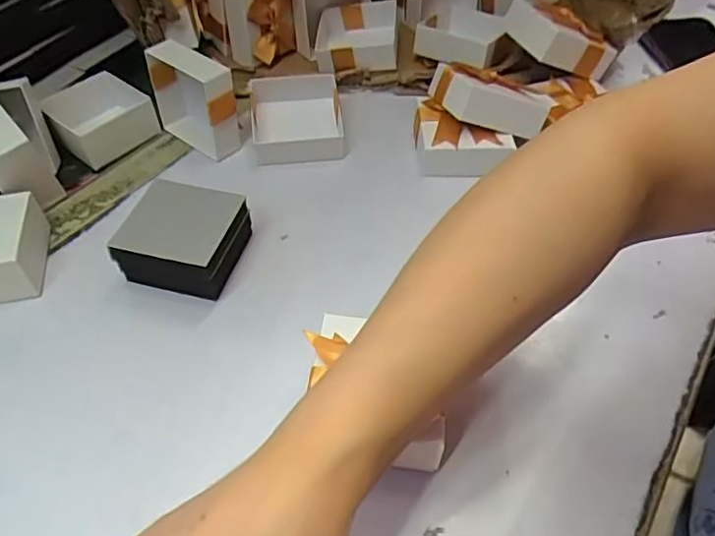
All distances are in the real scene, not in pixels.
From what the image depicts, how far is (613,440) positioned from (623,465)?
0.015 m

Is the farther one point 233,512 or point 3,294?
point 3,294

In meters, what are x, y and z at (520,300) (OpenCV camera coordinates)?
(0.062, 0.012, 0.216)

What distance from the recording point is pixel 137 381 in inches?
12.65

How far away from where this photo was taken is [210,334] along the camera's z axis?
0.346 meters

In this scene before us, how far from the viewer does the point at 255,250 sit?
0.392 meters

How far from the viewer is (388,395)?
18.5 centimetres

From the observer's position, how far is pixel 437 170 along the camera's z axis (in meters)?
0.451

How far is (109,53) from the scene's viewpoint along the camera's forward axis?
1.609ft

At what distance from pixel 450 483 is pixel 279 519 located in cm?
14.6

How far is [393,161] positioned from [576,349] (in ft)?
0.678

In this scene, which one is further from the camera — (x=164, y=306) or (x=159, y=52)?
(x=159, y=52)

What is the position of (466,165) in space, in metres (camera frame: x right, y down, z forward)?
(0.085, -0.080, 0.446)

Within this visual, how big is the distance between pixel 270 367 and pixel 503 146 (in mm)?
245

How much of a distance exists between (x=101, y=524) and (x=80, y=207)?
23.6cm

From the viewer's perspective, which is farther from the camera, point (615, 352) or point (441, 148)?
point (441, 148)

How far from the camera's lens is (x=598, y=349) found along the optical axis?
34.7cm

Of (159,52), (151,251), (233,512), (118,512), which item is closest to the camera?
(233,512)

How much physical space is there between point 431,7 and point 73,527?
53.2cm

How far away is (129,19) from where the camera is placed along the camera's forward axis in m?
0.451

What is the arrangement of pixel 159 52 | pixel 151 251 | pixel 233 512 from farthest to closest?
pixel 159 52 > pixel 151 251 > pixel 233 512

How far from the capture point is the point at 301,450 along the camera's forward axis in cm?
18.1

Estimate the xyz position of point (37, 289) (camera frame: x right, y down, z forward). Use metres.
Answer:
(-0.205, 0.014, 0.357)
